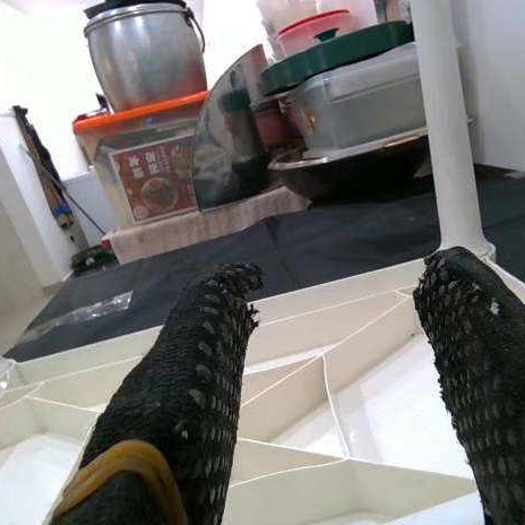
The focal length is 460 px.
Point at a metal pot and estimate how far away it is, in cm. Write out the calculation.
Location: (145, 50)
Endpoints: (94, 65), (202, 40)
Size in the image = √((202 − 94)² + (65 − 40)²) = 111 px
Physical size ≈ 26.1 cm
Depth = focal length × physical size / size in the image = 460 × 26.1 / 111 = 108.2 cm
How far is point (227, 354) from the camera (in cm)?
7.9
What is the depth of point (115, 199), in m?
1.066
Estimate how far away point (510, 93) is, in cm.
69.0
